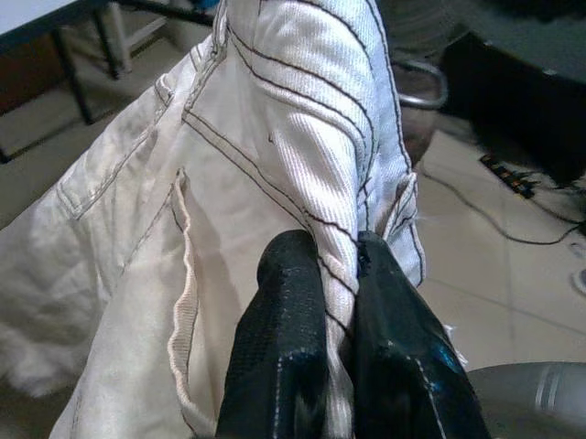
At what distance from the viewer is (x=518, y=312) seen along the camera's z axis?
991 mm

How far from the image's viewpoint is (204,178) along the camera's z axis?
0.160 meters

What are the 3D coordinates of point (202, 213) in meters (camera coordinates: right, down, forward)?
(-0.037, -0.003, 0.154)

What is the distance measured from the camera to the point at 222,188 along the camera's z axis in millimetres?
148

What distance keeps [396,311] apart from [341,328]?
11 millimetres

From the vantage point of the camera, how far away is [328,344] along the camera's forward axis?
0.223 ft

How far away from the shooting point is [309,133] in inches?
3.26

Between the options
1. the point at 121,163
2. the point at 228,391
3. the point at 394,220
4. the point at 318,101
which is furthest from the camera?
the point at 121,163

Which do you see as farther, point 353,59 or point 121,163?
point 121,163

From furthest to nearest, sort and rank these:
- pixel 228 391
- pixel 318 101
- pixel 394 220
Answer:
pixel 394 220
pixel 318 101
pixel 228 391

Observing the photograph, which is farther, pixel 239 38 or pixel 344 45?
pixel 239 38

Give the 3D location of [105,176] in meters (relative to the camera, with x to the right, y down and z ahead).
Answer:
(-0.131, -0.030, 0.258)

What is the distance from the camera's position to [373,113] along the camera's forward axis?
0.295ft

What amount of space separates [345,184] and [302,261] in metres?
0.019

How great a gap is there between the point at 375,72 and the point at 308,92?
2.0 centimetres

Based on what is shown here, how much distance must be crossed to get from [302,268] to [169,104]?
0.186 metres

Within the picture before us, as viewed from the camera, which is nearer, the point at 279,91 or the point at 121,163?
the point at 279,91

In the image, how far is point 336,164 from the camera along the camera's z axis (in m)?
0.079

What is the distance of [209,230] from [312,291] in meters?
0.088

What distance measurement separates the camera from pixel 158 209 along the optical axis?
18.4 cm

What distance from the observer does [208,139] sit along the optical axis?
16.7cm

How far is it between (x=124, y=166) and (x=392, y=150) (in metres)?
0.198

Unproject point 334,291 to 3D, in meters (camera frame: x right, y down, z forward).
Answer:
(0.008, 0.014, 0.071)
